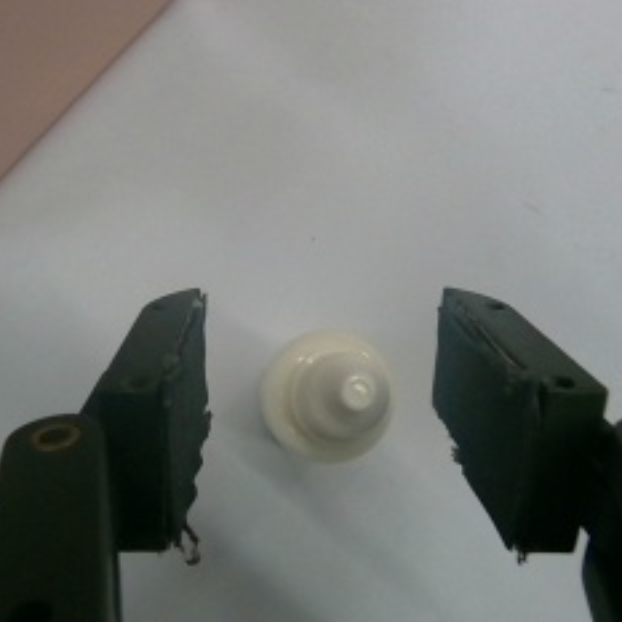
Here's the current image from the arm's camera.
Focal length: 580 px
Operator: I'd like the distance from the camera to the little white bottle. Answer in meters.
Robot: That's 0.181 m.
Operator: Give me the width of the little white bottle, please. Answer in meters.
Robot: 0.041 m
